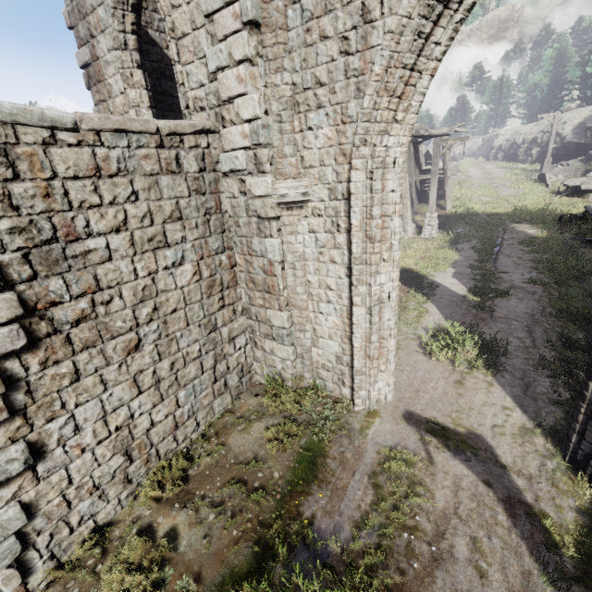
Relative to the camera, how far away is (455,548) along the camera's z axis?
4.23 m

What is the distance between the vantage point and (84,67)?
7758mm

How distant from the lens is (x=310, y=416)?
22.1 feet

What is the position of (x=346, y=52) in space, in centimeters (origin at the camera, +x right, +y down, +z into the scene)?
(77, -371, 450)

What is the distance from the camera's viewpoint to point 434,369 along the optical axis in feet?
24.0

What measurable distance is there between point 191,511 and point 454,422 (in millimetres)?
5307

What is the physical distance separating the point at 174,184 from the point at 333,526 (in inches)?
251

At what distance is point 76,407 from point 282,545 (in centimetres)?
385

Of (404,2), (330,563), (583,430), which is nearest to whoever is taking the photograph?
(404,2)

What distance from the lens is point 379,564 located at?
13.7 ft

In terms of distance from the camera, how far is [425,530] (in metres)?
4.47

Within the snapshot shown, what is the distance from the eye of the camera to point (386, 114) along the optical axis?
437 centimetres

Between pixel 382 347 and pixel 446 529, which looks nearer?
pixel 446 529

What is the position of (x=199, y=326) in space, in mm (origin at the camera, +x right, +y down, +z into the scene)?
(-2073, 645, 6348)

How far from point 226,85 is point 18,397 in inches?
233

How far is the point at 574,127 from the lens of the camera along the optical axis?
28.3 meters

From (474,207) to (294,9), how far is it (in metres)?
17.8

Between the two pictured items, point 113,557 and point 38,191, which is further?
point 113,557

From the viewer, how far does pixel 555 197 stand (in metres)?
18.5

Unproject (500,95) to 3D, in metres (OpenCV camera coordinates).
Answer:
(37.46, -36.62, 54.12)

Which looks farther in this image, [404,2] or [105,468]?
[105,468]

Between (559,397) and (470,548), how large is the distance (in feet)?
12.6

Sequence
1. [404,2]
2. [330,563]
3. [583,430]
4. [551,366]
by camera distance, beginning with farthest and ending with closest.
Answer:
[551,366] → [583,430] → [330,563] → [404,2]
